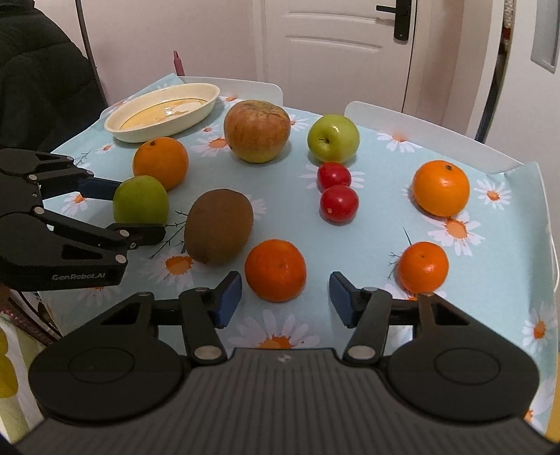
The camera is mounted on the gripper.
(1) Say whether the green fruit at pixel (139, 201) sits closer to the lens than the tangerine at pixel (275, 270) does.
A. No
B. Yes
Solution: A
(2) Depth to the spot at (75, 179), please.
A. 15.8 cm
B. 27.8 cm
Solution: A
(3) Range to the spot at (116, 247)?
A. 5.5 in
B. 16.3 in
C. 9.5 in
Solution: A
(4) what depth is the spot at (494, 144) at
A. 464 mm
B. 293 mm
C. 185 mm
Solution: B
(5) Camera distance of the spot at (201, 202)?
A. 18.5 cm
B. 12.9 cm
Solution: A
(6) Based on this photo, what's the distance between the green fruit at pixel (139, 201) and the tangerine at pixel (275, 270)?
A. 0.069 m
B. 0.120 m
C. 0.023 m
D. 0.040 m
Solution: B
